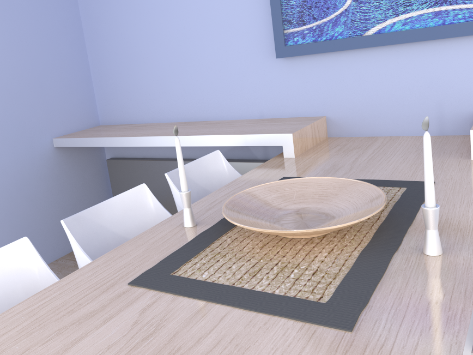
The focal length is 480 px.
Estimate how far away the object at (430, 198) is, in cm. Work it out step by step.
Edges: (425, 117), (433, 256)
Actual size ≈ 34.0 cm
Size in the image = √((433 − 425)² + (256 − 117)²) = 139 px
Distance from the camera = focal length × actual size / size in the image = 480 × 34.0 / 139 = 117.4 cm
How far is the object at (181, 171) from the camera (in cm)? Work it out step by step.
Edges: (175, 126), (190, 227)
Actual size ≈ 34.1 cm
Size in the image = √((190 − 175)² + (227 − 126)²) = 102 px
Distance from the camera = focal length × actual size / size in the image = 480 × 34.1 / 102 = 160.5 cm
